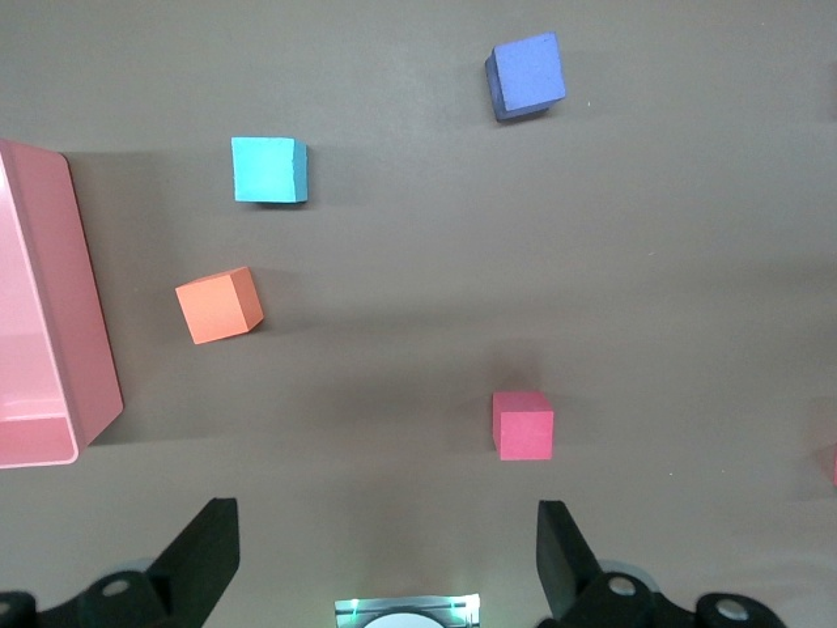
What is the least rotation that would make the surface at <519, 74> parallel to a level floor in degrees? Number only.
2
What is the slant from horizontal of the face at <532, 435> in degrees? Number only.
1
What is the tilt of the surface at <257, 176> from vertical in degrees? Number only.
90
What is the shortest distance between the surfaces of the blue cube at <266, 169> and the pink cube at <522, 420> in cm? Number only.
30
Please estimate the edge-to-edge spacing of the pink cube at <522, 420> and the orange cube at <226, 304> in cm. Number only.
27
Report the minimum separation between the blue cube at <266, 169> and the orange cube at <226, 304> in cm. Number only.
7
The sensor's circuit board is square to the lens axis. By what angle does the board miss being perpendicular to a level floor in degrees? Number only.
76
